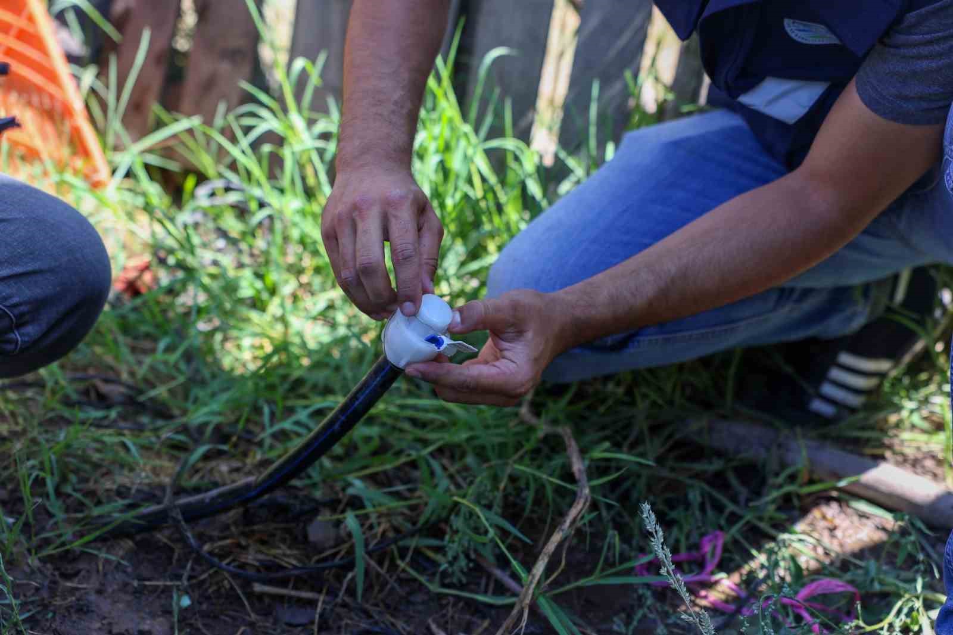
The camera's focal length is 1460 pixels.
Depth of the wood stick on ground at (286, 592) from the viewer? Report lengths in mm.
roughly 1200 mm
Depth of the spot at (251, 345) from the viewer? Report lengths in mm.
roughly 1539 mm
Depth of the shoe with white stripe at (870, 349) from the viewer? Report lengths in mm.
roughly 1534 mm
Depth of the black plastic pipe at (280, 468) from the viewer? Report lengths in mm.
roughly 1183 mm
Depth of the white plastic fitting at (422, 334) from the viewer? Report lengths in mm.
roughly 1064 mm
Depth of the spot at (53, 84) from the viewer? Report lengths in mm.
roughly 1745 mm
